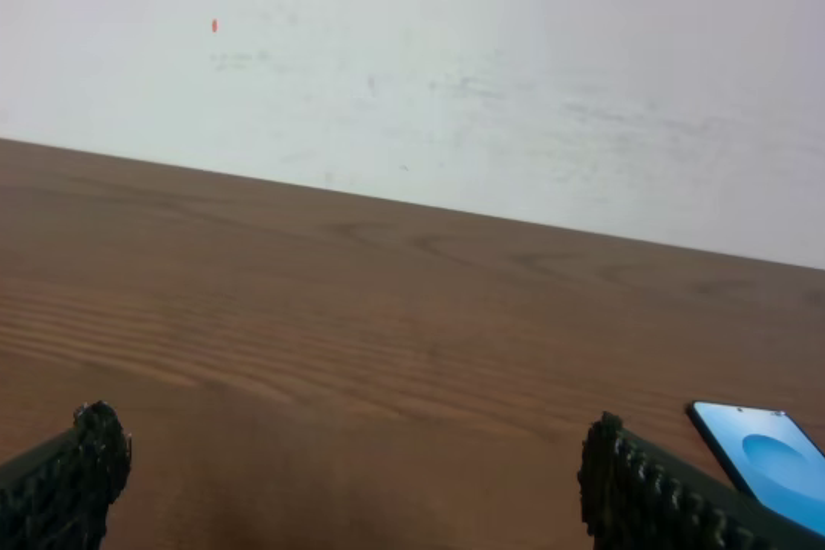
[INFO] TCP correction for the phone: right 278 mm, down 181 mm
[INFO] depth at the phone: 320 mm
